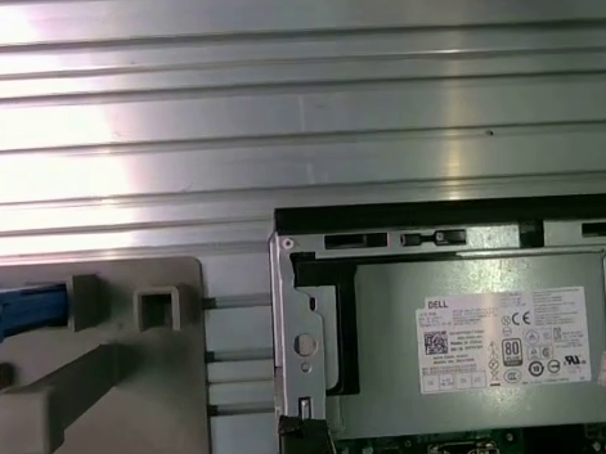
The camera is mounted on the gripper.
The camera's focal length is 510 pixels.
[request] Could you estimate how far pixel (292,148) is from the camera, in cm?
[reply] The camera is 38.5 cm from pixel (292,148).
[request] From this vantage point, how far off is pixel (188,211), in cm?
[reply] That's 37.6 cm.
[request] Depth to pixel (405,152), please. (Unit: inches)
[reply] Estimated at 15.5 in.
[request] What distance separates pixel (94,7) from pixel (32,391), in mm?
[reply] Straight line: 289 mm.
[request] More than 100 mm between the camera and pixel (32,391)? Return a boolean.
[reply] True
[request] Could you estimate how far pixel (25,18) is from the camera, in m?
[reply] The camera is 0.374 m from pixel (25,18).
